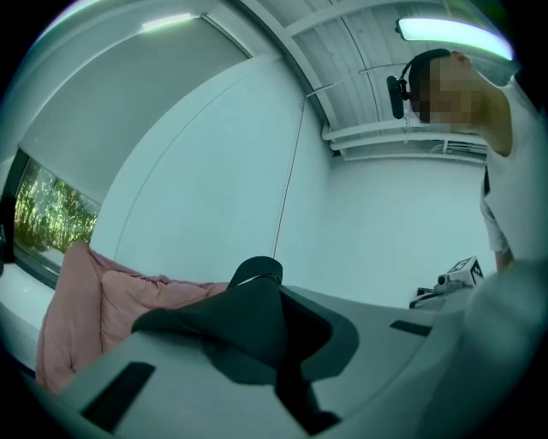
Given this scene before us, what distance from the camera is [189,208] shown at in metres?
0.444

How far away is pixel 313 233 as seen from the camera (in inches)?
48.38

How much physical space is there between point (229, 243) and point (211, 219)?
0.144 m

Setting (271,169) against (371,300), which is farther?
(371,300)

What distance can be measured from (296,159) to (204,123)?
702 millimetres

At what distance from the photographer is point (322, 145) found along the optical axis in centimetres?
136.3

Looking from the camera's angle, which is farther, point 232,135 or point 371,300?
point 371,300

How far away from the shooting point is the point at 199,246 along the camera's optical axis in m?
0.479

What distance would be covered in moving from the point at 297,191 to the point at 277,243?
432mm

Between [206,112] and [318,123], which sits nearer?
[206,112]

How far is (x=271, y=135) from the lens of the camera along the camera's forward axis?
732 millimetres

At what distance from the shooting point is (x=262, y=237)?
2.389 ft

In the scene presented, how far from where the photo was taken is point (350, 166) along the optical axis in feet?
4.823

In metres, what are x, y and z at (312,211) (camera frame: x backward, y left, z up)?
(-1.187, -0.377, 0.084)

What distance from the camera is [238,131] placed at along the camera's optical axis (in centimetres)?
56.6

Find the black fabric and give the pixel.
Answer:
(257,313)

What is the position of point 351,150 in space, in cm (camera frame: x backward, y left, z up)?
(-148.6, -107.4, 95.7)

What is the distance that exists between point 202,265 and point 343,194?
1530 mm
